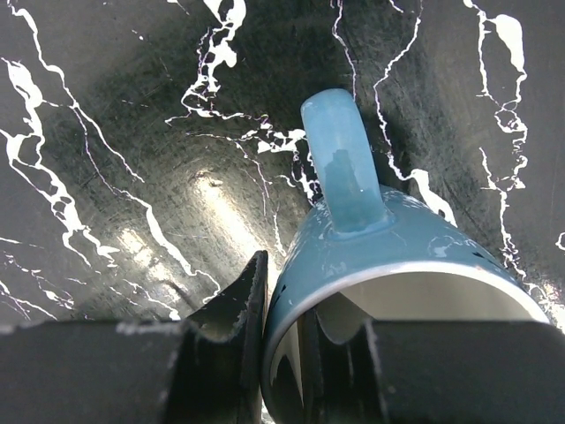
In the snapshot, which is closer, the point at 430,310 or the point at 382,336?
the point at 382,336

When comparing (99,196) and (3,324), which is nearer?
(99,196)

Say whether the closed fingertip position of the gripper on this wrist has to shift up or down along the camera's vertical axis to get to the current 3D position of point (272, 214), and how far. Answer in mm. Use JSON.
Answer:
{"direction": "up", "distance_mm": 20}

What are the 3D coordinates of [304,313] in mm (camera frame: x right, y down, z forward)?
(5, 25, 89)

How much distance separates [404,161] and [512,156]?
53 mm

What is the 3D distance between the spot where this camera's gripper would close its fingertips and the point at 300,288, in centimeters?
5.3

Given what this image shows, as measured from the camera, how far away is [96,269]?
0.696 feet

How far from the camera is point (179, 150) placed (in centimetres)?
17.7

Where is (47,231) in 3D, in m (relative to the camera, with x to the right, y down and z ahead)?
(-0.141, 0.009, 0.202)

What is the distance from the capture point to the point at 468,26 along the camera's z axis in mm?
148

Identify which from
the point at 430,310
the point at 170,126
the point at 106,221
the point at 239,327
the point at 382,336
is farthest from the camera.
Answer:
the point at 106,221

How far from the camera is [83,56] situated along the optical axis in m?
0.159

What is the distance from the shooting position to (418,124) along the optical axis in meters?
0.166

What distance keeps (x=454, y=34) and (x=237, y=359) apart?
0.161m

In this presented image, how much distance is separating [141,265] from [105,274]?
2.5 cm

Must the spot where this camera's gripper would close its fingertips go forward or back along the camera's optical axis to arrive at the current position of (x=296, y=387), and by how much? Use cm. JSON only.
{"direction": "back", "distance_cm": 3.6}

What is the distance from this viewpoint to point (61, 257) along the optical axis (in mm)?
209

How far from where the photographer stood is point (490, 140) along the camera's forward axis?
6.62 inches

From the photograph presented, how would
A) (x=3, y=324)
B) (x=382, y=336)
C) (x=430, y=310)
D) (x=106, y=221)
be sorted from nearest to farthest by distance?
(x=382, y=336)
(x=430, y=310)
(x=106, y=221)
(x=3, y=324)

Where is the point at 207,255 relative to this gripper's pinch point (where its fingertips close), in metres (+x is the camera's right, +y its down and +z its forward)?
(-0.045, 0.004, 0.055)

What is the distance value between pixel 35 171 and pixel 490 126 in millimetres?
236

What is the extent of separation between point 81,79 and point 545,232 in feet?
0.832

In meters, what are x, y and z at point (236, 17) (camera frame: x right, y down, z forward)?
(-0.022, -0.087, 0.150)

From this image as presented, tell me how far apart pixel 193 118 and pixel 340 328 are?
13.3 centimetres

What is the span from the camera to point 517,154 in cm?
17.1

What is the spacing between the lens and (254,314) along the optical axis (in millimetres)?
84

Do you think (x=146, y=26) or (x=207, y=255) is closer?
(x=146, y=26)
